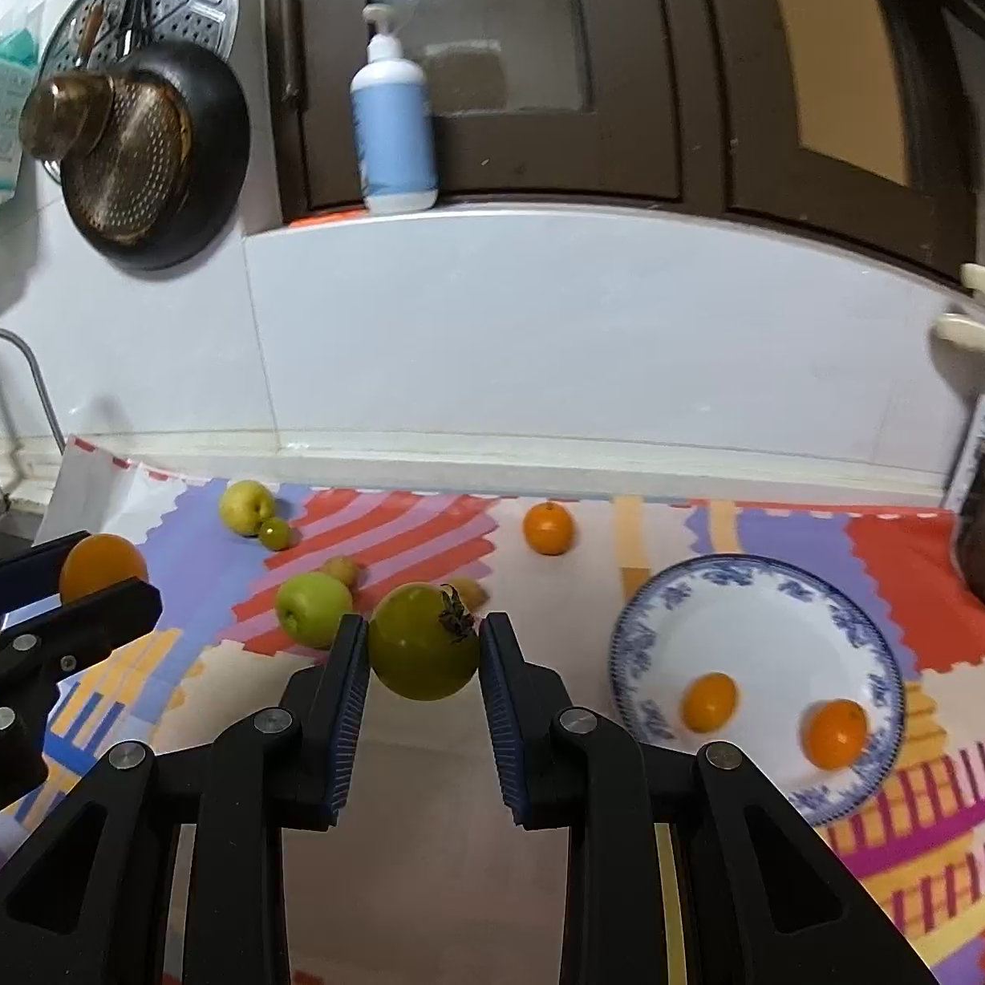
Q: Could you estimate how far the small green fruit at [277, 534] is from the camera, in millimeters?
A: 390 millimeters.
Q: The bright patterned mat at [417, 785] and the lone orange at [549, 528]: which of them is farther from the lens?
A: The lone orange.
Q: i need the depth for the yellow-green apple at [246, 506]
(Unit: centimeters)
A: 39.7 centimeters.
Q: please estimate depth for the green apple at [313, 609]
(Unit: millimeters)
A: 287 millimeters.
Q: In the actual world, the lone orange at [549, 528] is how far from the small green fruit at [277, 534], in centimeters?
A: 21.5 centimeters.
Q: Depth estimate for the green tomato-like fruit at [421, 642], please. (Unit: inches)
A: 4.1 inches.
